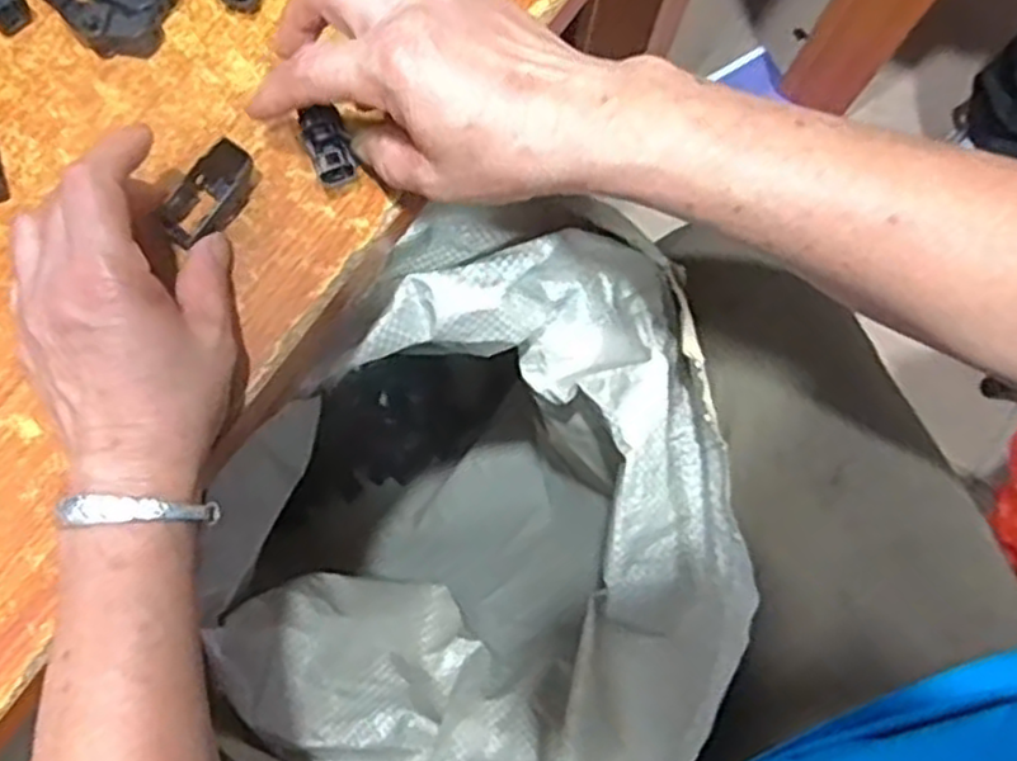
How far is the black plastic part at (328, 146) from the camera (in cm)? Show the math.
Edges: (308, 107), (344, 186)
Actual size ≈ 3.9 cm
Size in the image = √((344 - 308)² + (186 - 107)²) = 87 px
Focal length ≈ 900 px
Depth = focal length · actual size / size in the image = 900 · 3.9 / 87 = 40.3 cm
